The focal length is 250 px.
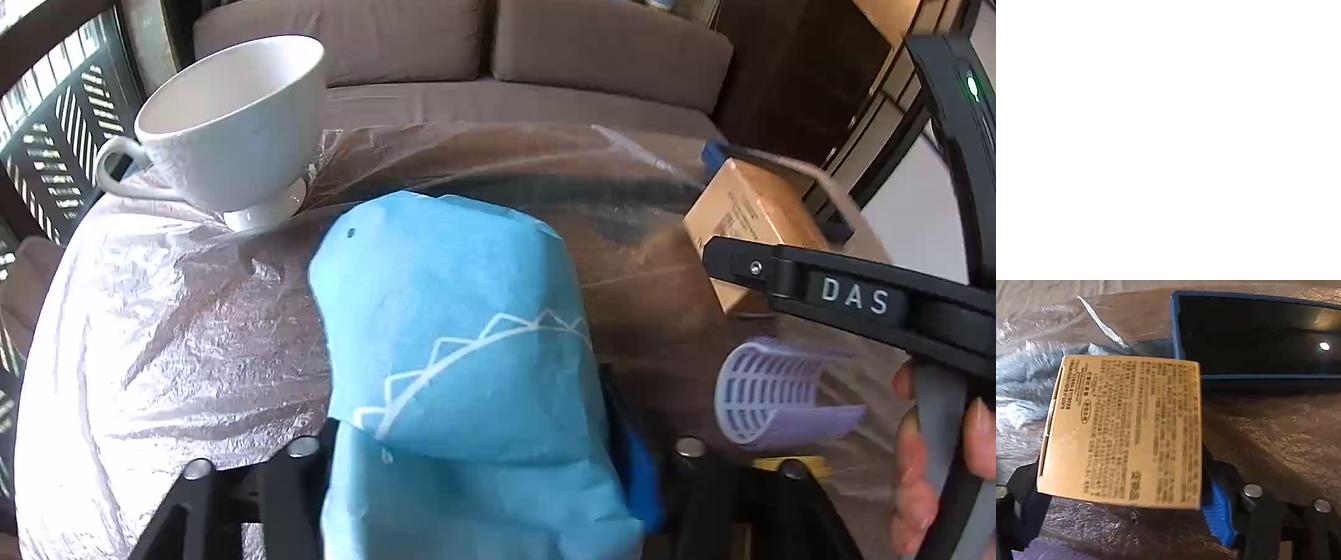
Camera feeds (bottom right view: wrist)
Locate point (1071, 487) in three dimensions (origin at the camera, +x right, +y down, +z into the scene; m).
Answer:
(-0.033, 0.024, 0.083)

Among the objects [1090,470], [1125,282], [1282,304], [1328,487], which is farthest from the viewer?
[1125,282]

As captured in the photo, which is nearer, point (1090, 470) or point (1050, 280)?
point (1090, 470)

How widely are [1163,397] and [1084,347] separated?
8.5 centimetres

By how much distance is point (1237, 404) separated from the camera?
0.149m

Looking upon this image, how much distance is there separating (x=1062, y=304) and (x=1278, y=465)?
0.639 ft

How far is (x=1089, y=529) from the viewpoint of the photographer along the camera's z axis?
0.388 ft

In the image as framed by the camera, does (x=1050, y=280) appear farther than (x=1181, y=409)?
Yes

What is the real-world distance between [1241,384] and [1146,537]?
9.6 centimetres

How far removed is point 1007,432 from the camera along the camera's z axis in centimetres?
13.8

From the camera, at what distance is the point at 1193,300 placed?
0.513 feet

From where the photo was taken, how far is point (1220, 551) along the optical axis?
0.379 feet

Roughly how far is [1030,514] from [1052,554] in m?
0.030

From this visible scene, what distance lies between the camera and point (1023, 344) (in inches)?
6.24

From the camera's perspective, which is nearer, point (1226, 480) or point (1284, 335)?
point (1226, 480)

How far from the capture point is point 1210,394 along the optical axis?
148 millimetres

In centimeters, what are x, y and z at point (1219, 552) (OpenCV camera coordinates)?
(2.8, 6.7, 11.5)

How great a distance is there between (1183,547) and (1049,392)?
119mm

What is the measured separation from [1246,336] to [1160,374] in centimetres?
7.8

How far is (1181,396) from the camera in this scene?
0.101 meters

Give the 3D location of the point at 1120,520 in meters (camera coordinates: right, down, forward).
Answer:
(-0.023, 0.052, 0.121)

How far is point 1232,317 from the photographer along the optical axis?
15.4 centimetres

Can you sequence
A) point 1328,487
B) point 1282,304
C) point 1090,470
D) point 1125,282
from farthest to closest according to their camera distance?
point 1125,282
point 1282,304
point 1328,487
point 1090,470
